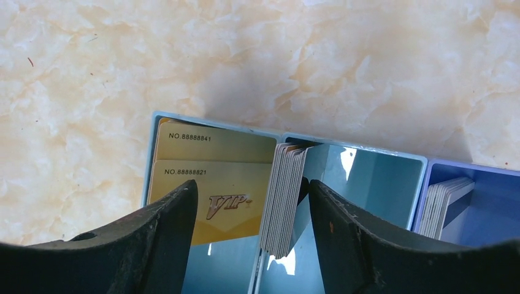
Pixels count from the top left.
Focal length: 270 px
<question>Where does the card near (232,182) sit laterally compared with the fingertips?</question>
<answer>left by 14 mm</answer>
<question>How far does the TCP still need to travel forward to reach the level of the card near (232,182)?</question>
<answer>13 mm</answer>
